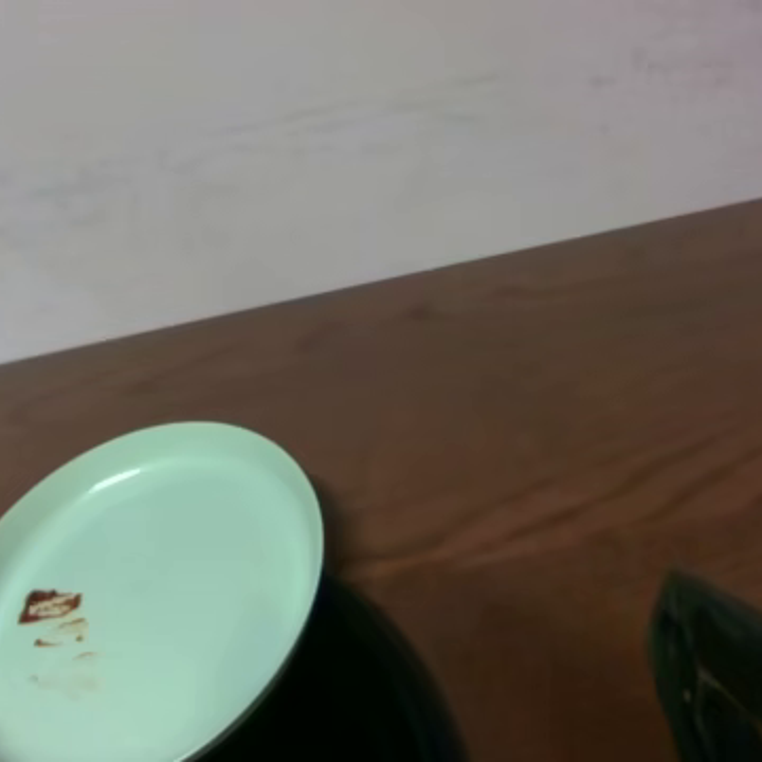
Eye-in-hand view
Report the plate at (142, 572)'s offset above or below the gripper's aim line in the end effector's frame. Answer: down 14.5 cm
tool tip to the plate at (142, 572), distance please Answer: 24.5 cm
